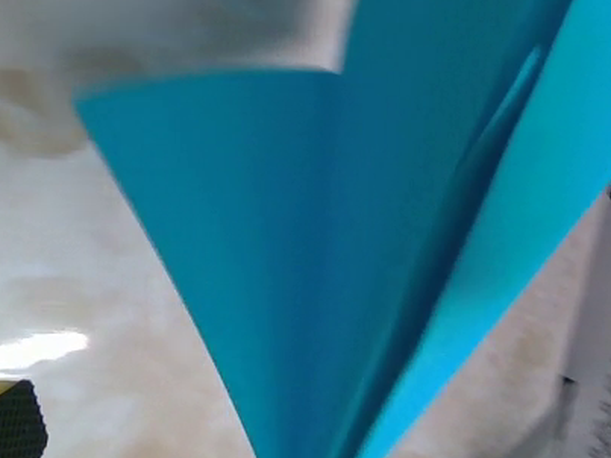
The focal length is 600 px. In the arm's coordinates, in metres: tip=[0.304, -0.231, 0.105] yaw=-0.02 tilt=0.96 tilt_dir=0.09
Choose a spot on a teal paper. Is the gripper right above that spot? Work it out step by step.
Teal paper: at (426, 150)
Spot straight below the gripper: (31, 262)
Error right in the picture ≈ 0.030 m
Error up in the picture ≈ 0.037 m
Picture right, in the arm's axes = (cos(yaw), sin(yaw)) = (cos(-0.02), sin(-0.02)) = (1.000, -0.020)
Picture up, in the arm's axes = (-sin(yaw), cos(yaw)) = (0.020, 1.000)
Move = error right × picture right + error up × picture up = 0.030 × (1.000, -0.020) + 0.037 × (0.020, 1.000) = (0.031, 0.036) m
New position = tip + move = (0.304, -0.231) + (0.031, 0.036) = (0.335, -0.195) m
Distance to move = √(0.031² + 0.036²) = 0.048 m
Lined up (within 0.02 m)? 0.048 ≥ 0.02, so no
